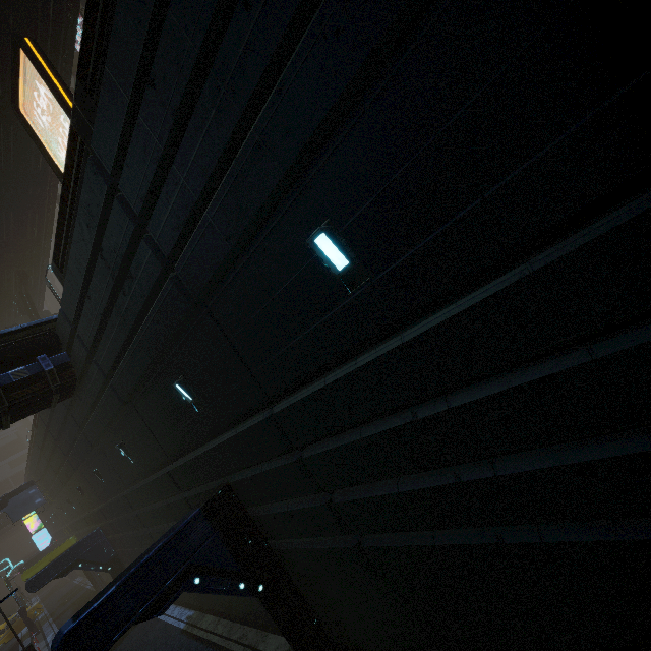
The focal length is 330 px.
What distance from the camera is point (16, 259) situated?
2266 cm

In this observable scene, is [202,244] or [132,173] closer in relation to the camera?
[202,244]

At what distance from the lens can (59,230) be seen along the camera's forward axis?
9172mm

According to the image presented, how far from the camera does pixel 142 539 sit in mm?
14539

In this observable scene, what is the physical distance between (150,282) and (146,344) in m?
1.79

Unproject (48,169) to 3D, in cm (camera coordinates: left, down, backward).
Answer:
(1575, -887, -1850)

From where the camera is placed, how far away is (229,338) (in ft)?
20.1

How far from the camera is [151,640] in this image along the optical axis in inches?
556

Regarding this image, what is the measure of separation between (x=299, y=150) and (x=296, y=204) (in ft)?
2.28

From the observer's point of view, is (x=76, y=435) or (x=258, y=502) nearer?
(x=258, y=502)

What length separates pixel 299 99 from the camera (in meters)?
3.54

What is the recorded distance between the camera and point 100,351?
941cm

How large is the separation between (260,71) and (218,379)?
5334 mm

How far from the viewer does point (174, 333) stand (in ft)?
22.4

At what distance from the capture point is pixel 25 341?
10.3 metres

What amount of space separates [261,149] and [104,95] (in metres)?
3.49

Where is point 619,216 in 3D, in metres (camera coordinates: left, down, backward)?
(-2.27, -0.84, -2.51)

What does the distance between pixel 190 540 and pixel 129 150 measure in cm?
756

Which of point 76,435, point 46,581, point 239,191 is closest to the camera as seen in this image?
point 239,191

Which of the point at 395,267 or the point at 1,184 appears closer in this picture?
the point at 395,267

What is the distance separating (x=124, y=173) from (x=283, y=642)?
491 inches

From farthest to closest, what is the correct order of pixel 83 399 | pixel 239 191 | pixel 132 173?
pixel 83 399 > pixel 132 173 > pixel 239 191

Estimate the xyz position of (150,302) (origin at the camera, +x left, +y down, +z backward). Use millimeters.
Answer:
(3773, -492, -7000)
